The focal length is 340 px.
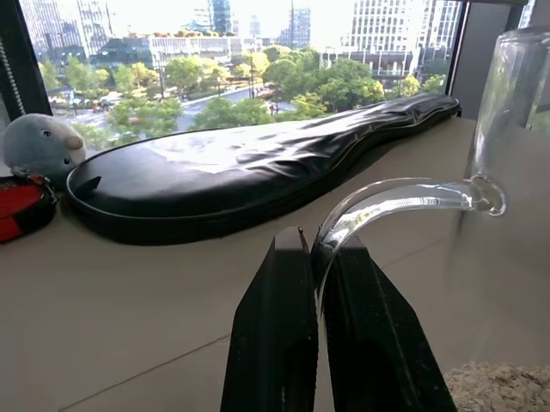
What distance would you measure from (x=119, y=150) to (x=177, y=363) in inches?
10.02

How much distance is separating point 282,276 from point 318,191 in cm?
22.9

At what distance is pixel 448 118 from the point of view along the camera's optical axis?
52.7 centimetres

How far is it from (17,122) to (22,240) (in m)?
0.112

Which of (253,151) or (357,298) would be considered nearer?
(357,298)

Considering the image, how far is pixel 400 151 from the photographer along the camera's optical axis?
40.3cm

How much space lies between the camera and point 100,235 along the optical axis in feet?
0.803

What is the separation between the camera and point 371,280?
0.071m

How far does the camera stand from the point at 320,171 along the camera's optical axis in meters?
0.297

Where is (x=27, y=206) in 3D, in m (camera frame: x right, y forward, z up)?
(-0.179, 0.242, 0.002)

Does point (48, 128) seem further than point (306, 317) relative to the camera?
Yes

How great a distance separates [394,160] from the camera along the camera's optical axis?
381 mm

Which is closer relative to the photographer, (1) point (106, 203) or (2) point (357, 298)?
(2) point (357, 298)

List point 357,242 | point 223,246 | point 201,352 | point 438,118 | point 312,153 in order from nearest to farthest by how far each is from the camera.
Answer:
1. point 357,242
2. point 201,352
3. point 223,246
4. point 312,153
5. point 438,118

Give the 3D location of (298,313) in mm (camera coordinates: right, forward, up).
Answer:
(4, 62, -19)

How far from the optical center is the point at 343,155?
32.6cm

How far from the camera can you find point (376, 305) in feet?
0.214

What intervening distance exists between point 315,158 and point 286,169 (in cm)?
3.6

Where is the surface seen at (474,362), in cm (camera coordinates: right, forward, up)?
(7.7, 13.5, -6.0)

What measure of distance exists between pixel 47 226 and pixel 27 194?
2.8 cm

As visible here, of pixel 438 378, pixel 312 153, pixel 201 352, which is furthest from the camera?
pixel 312 153

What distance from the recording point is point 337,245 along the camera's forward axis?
0.261 feet

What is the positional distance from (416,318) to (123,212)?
0.696 feet
